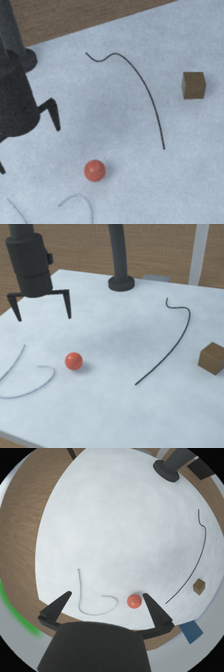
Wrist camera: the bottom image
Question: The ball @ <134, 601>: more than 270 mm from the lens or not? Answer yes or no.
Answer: No

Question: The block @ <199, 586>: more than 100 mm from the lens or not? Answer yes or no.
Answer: Yes

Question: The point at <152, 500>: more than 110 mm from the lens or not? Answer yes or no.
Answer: Yes

